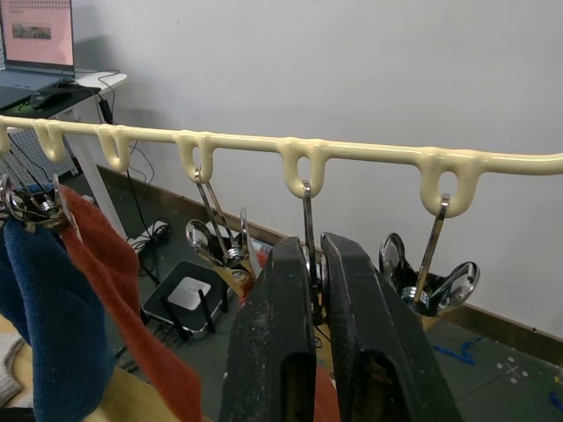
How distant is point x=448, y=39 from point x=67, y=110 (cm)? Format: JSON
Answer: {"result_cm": 89.2}
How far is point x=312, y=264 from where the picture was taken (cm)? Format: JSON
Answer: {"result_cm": 9.0}
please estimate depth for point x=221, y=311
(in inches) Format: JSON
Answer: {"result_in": 42.0}
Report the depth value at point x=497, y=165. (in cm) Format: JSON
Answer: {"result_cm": 9.0}
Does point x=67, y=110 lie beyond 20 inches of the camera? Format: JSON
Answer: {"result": true}
